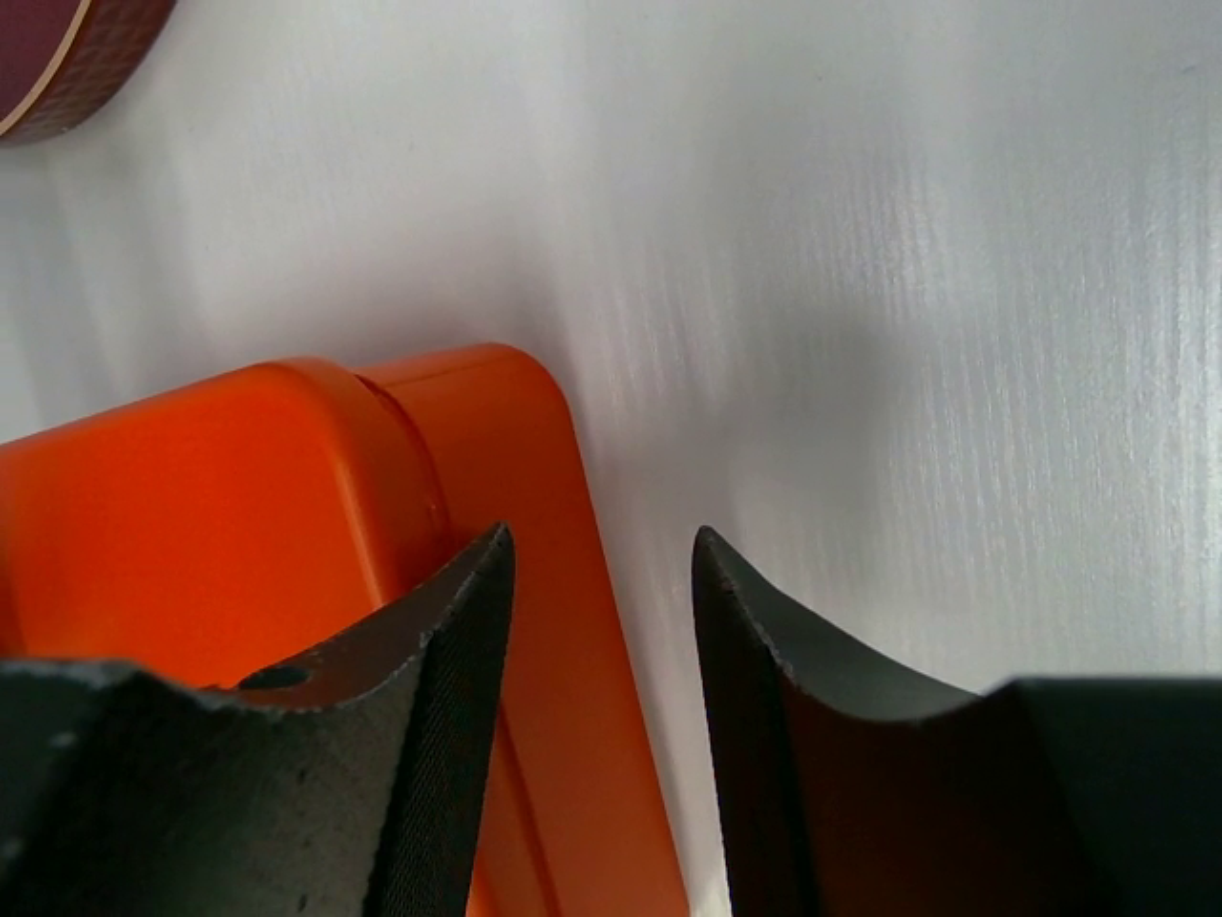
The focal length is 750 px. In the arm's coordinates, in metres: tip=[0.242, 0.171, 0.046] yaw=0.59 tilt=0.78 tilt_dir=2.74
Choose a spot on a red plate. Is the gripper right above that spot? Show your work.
Red plate: at (69, 52)
Spot straight below the gripper: (662, 508)
Offset right in the picture ≈ -0.157 m
Offset up in the picture ≈ 0.107 m
Picture right, in the arm's axes = (cos(yaw), sin(yaw)) = (cos(0.59), sin(0.59)) = (0.831, 0.556)
Picture up, in the arm's axes = (-sin(yaw), cos(yaw)) = (-0.556, 0.831)
Move = offset right * picture right + offset up * picture up = -0.157 * (0.831, 0.556) + 0.107 * (-0.556, 0.831) = (-0.190, 0.002) m
New position = tip + move = (0.242, 0.171) + (-0.190, 0.002) = (0.052, 0.173) m
Length of the move = sqrt((-0.190)^2 + 0.002^2) = 0.190 m
Lined up (within 0.02 m)? 0.190 >= 0.02, so no
